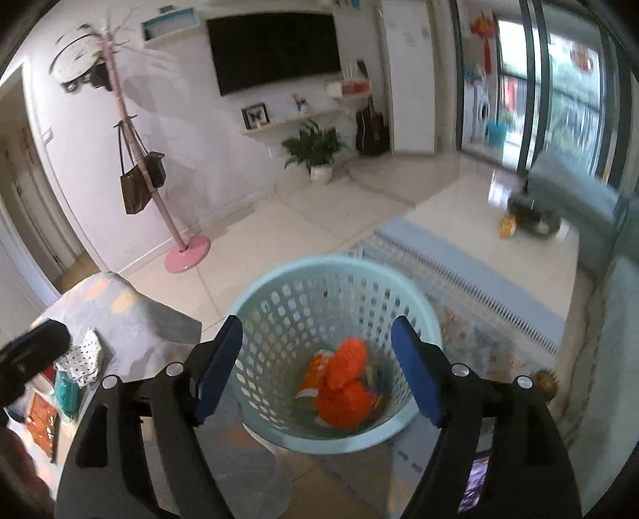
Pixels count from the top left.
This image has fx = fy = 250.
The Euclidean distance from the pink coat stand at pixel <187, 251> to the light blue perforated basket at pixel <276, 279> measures 144.3 centimeters.
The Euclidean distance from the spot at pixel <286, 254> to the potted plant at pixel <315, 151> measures 85.2 centimeters.
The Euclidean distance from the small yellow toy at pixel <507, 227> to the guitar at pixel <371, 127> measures 188.6 centimeters.
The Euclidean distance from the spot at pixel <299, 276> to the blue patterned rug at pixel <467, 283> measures 49.0 centimeters.
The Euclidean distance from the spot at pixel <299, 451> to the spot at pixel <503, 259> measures 76.9 centimeters.
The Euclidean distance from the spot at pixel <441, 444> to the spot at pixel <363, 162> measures 240.3 centimeters.
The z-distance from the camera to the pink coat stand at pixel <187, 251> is 152.1 centimeters.
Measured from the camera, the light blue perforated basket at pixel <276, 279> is 35.3 centimeters away.
